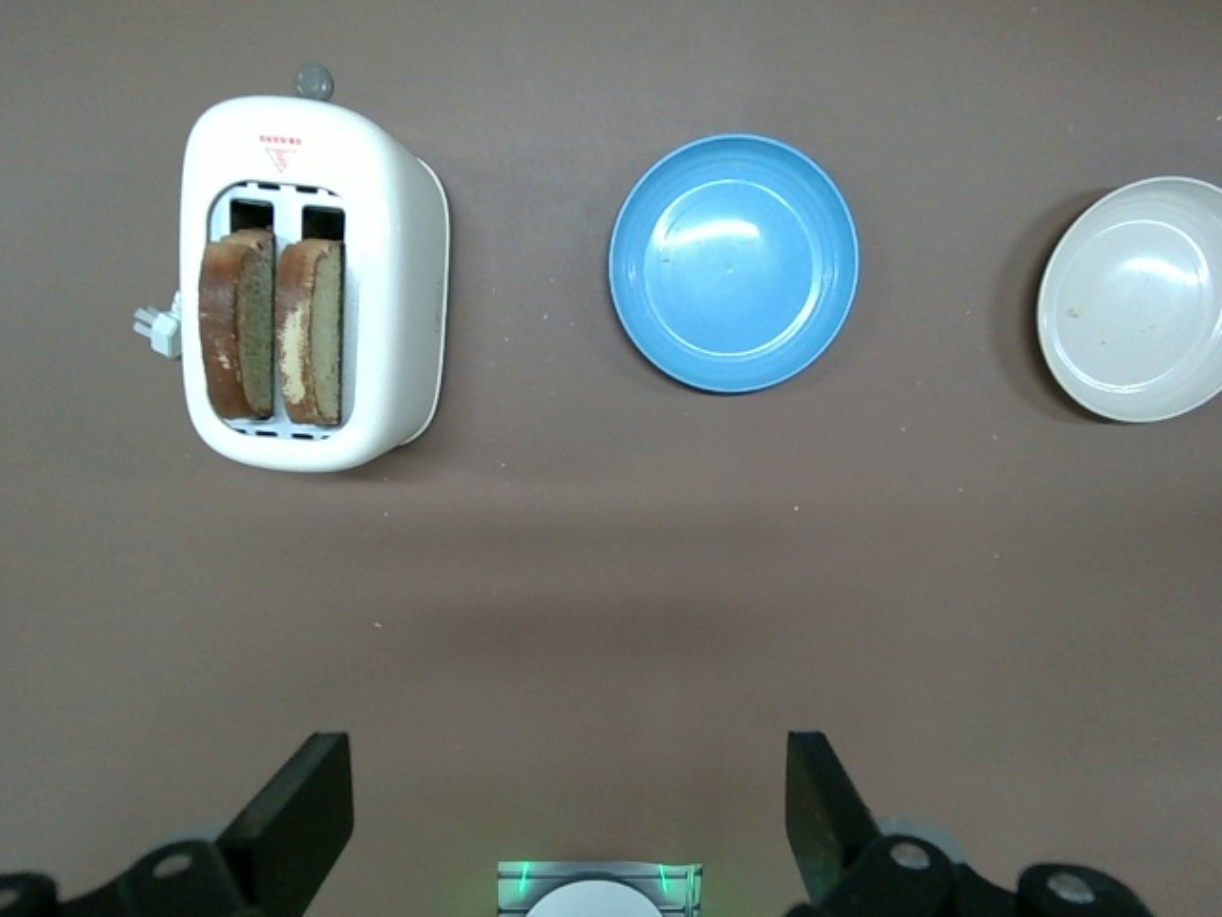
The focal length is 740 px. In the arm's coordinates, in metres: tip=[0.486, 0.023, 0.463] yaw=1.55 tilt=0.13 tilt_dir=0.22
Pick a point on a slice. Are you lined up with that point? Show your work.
Slice: at (235, 272)
Going straight down, the gripper lands at: (588, 422)
Error right in the image ~ -0.182 m
Error up in the image ~ 0.116 m
Image right, in the arm's axes = (cos(yaw), sin(yaw)) = (cos(1.55), sin(1.55)) = (0.021, 1.000)
Image up, in the arm's axes = (-sin(yaw), cos(yaw)) = (-1.000, 0.021)
Move = error right * image right + error up * image up = -0.182 * (0.021, 1.000) + 0.116 * (-1.000, 0.021) = (-0.120, -0.180) m
Goal = tip + move = (0.486, 0.023) + (-0.120, -0.180) = (0.366, -0.157) m
Distance to move = sqrt((-0.120)**2 + (-0.180)**2) = 0.216 m
Lined up (within 0.02 m)? 0.216 >= 0.02, so no
